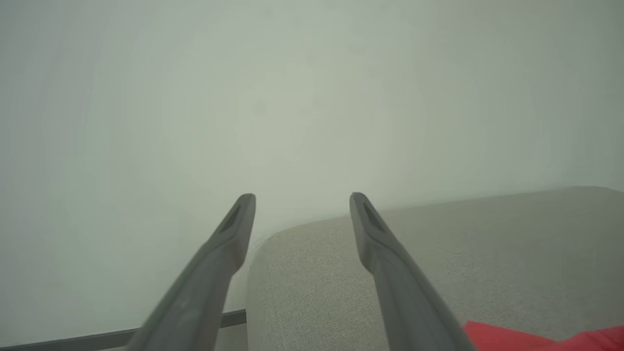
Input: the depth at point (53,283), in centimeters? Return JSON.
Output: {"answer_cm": 46.5}
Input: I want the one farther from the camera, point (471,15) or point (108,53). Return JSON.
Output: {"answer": "point (471,15)"}
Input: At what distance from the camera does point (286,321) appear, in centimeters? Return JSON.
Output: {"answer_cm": 28.3}
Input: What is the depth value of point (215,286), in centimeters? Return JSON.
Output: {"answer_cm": 6.9}
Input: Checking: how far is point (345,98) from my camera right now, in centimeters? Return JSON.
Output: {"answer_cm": 43.1}
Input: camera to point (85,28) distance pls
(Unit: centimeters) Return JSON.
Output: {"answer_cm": 31.0}
